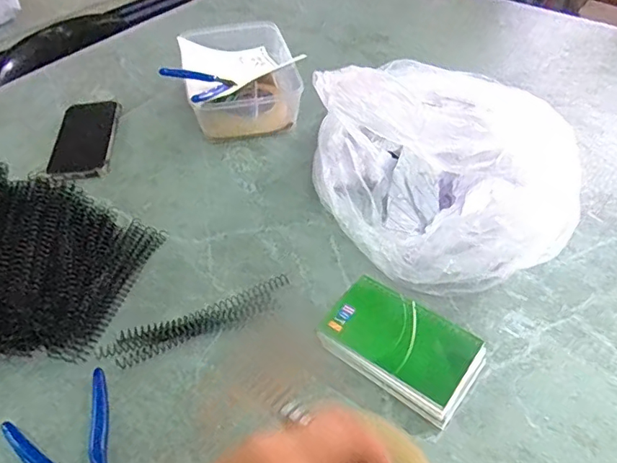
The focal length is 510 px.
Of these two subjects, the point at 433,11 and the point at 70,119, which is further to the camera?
the point at 433,11

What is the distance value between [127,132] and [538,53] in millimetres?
728

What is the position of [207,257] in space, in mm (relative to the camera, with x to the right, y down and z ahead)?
(-114, 30, 570)

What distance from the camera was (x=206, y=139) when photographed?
0.729m

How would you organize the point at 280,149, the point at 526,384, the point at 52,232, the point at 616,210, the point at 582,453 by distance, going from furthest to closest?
the point at 280,149 → the point at 616,210 → the point at 52,232 → the point at 526,384 → the point at 582,453

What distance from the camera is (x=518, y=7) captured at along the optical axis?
1086 mm

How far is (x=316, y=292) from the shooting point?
531mm

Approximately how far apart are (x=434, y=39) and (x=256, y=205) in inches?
23.70

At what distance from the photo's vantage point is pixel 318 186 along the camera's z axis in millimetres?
609

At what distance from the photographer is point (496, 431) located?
42.6 centimetres

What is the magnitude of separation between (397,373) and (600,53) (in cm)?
80.2

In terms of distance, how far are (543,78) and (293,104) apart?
438mm

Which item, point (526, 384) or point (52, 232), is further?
point (52, 232)

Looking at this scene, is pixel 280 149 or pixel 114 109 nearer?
pixel 280 149

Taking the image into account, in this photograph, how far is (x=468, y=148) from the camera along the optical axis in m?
0.449

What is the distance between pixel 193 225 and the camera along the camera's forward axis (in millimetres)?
614

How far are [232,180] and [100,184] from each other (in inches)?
6.72

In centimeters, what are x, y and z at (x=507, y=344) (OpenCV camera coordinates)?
(19.1, 10.8, 48.5)

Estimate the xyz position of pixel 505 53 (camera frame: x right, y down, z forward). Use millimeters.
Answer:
(363, -328, 930)

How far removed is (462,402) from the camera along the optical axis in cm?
44.5

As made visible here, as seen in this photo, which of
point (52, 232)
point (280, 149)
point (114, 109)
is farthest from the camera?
point (114, 109)

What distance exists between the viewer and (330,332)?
0.462 m

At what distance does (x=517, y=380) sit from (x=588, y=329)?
10.1 cm
